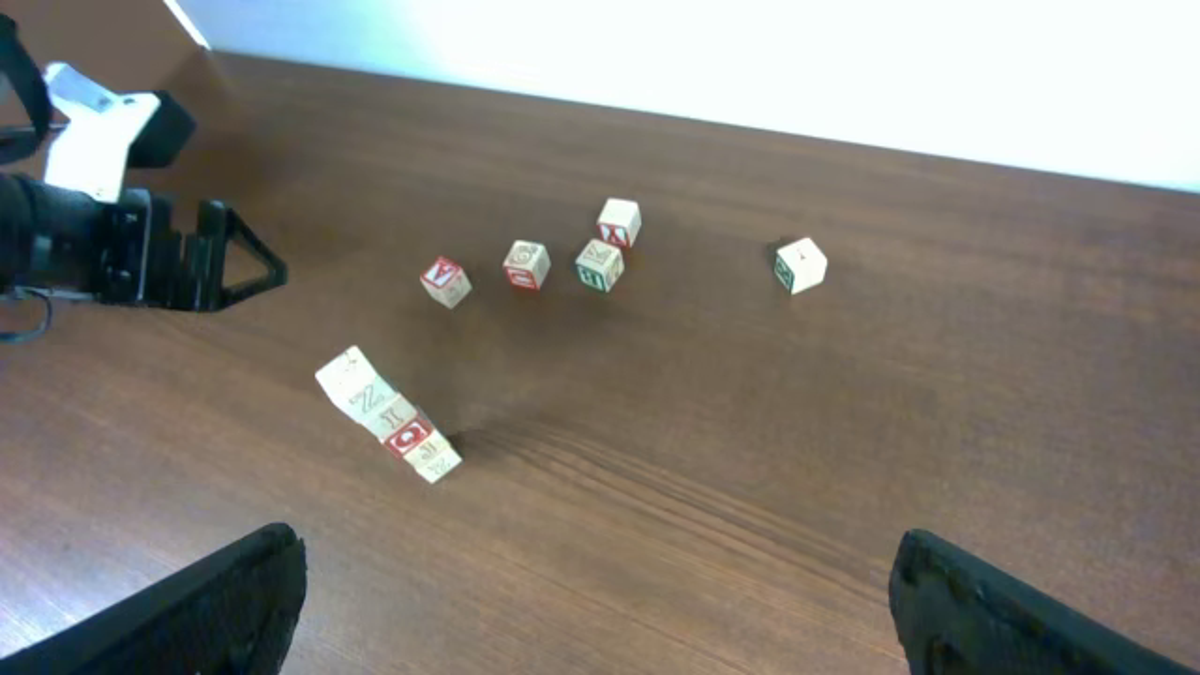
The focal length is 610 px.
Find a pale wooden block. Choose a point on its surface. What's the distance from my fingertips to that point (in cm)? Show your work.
Where the fingertips would meet: at (593, 559), depth ≈ 9.5 cm
Pale wooden block: at (597, 263), depth ≈ 53.8 cm
Forward = object depth - fingertip depth = 53.8 - 9.5 = 44.3 cm
Right of the fingertips ≈ 0.2 cm
Down from the fingertips ≈ -9.8 cm
Total distance = sqrt(forward^2 + right^2 + down^2) = sqrt(44.3^2 + 0.2^2 + (-9.8)^2) = 45.4 cm
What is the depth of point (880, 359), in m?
0.48
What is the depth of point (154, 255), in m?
0.34
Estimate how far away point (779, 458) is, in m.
0.45
